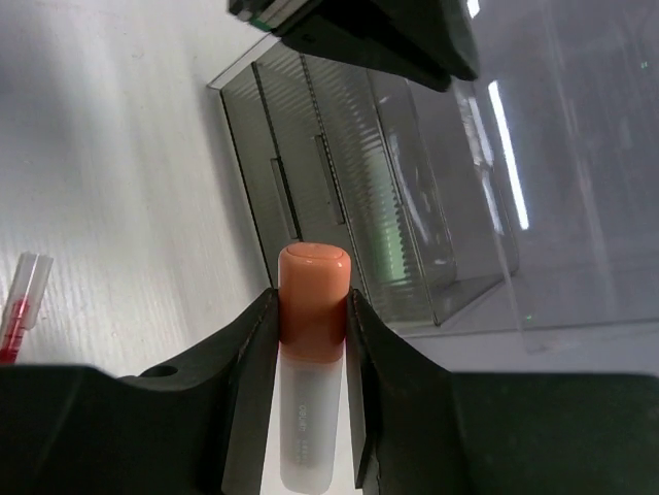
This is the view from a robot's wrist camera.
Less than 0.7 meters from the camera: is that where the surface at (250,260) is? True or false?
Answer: true
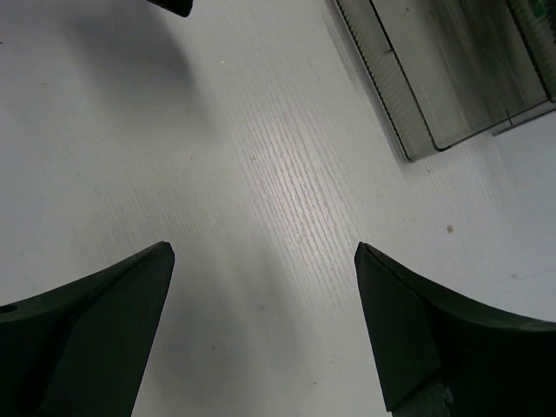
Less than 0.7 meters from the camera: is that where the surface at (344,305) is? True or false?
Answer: true
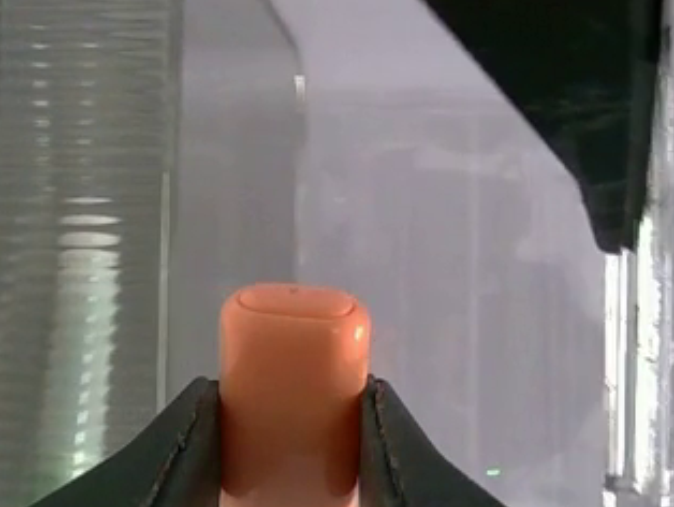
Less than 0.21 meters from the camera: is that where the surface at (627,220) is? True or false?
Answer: true
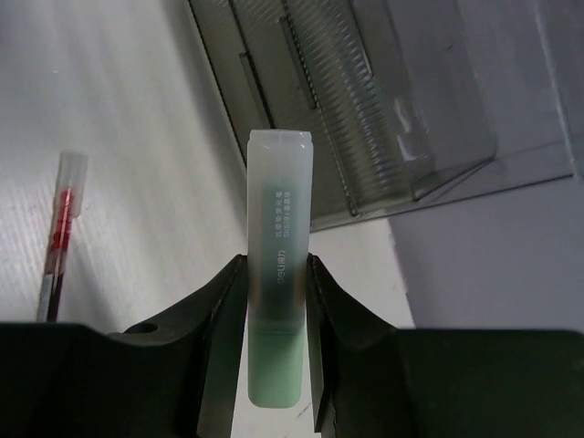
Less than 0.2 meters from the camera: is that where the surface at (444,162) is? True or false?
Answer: false
